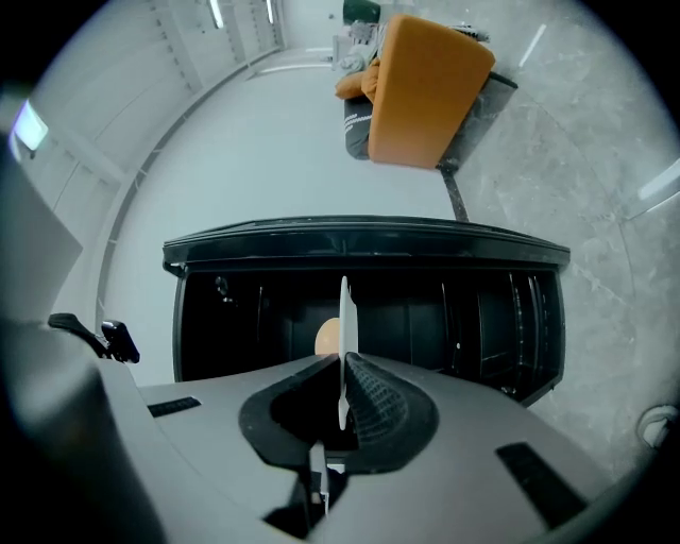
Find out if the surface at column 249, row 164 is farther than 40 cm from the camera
yes

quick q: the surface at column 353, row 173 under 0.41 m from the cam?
no

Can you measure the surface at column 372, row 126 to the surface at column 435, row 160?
42.8 cm

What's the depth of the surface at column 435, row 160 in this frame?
77.7 cm

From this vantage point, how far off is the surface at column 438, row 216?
77.2 cm

